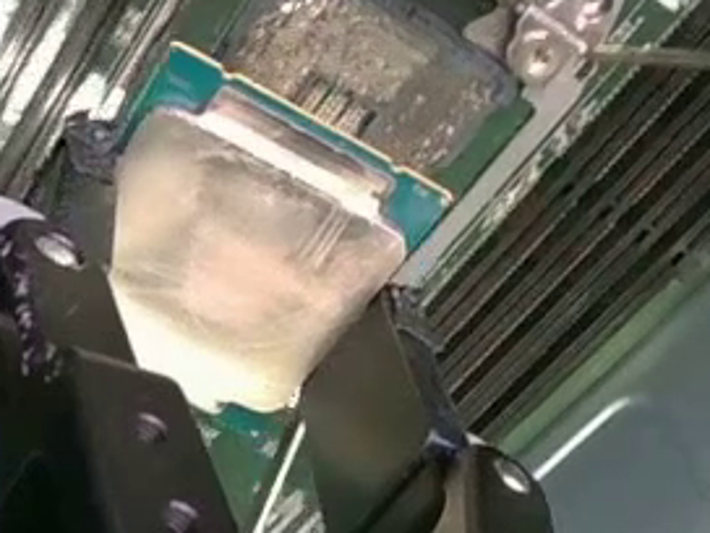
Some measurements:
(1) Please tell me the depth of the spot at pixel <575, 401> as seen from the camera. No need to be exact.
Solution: 10 inches.
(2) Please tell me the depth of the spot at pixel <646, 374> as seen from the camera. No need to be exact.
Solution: 9 inches.
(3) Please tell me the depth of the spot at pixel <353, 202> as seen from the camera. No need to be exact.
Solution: 6 inches.
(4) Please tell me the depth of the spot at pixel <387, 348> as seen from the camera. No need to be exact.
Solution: 6 inches.
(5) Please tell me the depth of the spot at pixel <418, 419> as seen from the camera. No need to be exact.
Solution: 5 inches.
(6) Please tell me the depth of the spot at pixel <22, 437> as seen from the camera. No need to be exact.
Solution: 3 inches.
